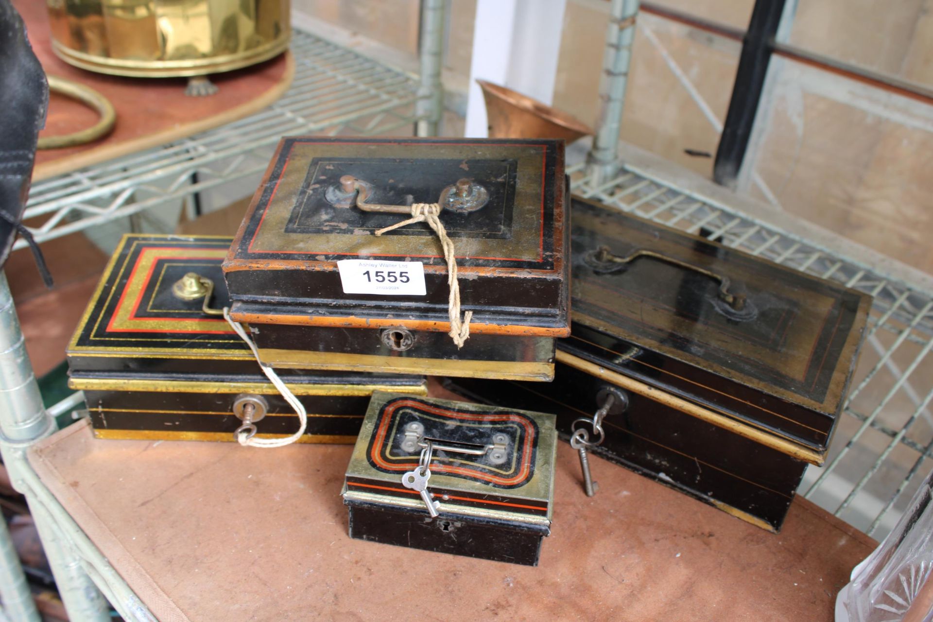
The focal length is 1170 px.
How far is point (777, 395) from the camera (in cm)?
65.1
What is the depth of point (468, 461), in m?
0.655
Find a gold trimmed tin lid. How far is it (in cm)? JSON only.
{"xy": [175, 323], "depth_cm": 71.5}
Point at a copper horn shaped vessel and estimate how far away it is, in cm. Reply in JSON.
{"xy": [526, 116], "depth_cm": 85.1}
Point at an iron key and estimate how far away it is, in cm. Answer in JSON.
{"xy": [584, 460], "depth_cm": 70.0}
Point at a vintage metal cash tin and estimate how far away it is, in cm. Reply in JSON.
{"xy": [698, 363], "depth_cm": 66.8}
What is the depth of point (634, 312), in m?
0.702
